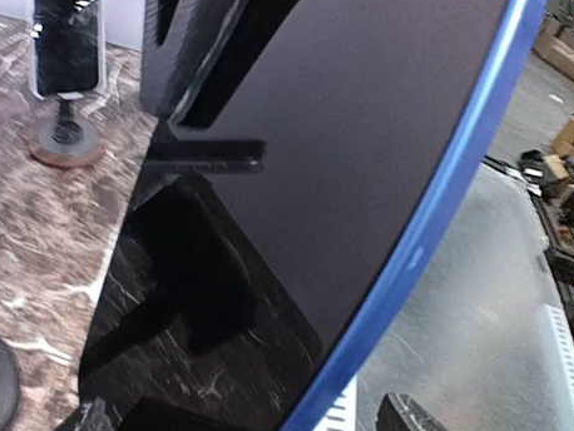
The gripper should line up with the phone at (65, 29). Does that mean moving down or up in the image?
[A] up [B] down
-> [A]
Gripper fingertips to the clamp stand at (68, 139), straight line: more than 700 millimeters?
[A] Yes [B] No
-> [B]
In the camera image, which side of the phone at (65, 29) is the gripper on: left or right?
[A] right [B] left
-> [A]
